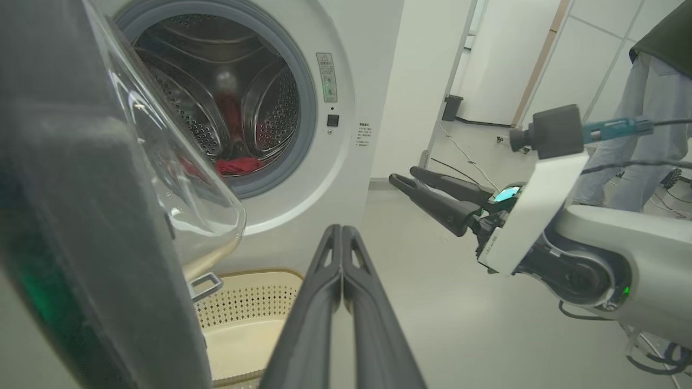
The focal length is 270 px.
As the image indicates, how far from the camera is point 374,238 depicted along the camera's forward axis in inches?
46.71

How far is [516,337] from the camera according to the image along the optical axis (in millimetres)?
789

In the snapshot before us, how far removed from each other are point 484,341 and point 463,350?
0.090 metres

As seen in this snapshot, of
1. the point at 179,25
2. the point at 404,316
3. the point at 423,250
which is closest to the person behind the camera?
the point at 179,25

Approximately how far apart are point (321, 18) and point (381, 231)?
1011mm

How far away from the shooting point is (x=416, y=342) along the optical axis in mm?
715

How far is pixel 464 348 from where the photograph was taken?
725 millimetres

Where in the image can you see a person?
(659, 107)

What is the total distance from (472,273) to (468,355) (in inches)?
16.92

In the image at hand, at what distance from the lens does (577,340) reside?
815mm

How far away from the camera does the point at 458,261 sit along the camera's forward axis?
113.4cm

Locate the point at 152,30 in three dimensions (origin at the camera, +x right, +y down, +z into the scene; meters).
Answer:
(-0.245, -0.225, 0.315)

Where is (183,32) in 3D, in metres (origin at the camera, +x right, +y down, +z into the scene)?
(-0.212, -0.229, 0.327)

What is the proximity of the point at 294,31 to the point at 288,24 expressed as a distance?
1.1 centimetres

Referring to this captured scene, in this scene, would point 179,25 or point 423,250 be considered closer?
point 179,25

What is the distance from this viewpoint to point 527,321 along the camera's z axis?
85.9 cm

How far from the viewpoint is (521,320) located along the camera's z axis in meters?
0.863

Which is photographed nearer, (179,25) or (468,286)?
(179,25)
